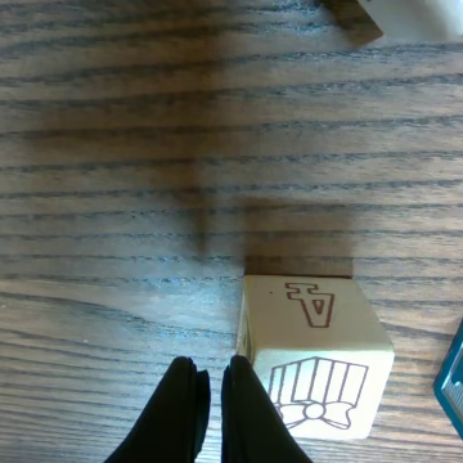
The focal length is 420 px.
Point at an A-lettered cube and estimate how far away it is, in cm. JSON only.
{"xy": [314, 341], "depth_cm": 8.9}
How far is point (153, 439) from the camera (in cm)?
6.2
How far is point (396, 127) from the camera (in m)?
0.096
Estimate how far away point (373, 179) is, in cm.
10.2
